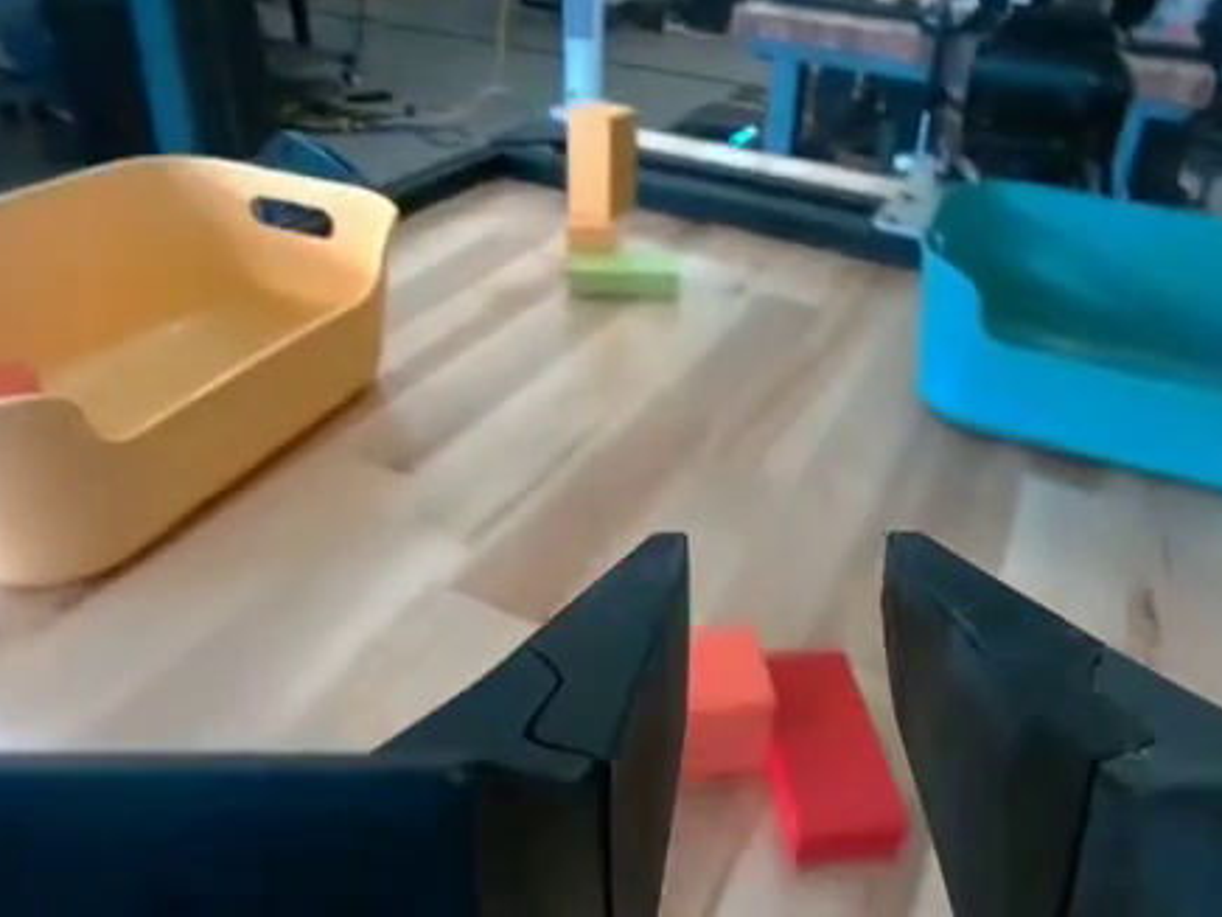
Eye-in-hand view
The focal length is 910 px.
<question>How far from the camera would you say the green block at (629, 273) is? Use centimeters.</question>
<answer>Approximately 51.3 cm.</answer>
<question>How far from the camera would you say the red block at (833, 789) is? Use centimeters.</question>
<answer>Approximately 23.4 cm.</answer>
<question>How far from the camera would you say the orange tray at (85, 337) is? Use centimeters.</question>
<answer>Approximately 39.5 cm.</answer>
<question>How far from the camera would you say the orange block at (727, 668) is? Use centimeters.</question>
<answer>Approximately 24.8 cm.</answer>
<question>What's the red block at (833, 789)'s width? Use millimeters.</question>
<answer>roughly 31 mm</answer>
